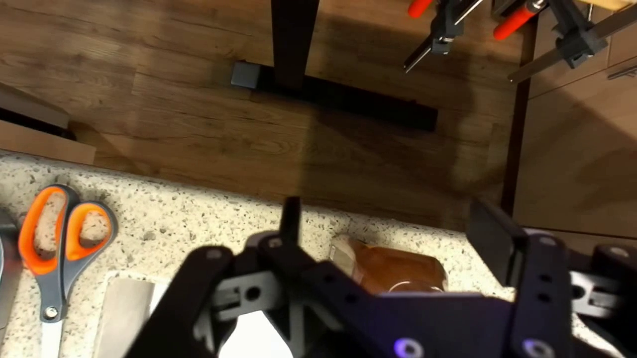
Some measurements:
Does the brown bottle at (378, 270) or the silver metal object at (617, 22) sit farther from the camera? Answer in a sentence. Of the pair the brown bottle at (378, 270) and the silver metal object at (617, 22), the one farther out is the silver metal object.
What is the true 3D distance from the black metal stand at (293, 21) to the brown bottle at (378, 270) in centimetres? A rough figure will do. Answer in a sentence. The vector from the black metal stand at (293, 21) to the brown bottle at (378, 270) has a length of 57 centimeters.
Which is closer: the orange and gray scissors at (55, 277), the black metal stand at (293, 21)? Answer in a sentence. Of the two, the orange and gray scissors at (55, 277) and the black metal stand at (293, 21), the one nearest the camera is the orange and gray scissors.
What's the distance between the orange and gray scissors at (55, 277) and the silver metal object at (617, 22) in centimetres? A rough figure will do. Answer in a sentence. The Euclidean distance from the orange and gray scissors at (55, 277) to the silver metal object at (617, 22) measures 61 centimeters.
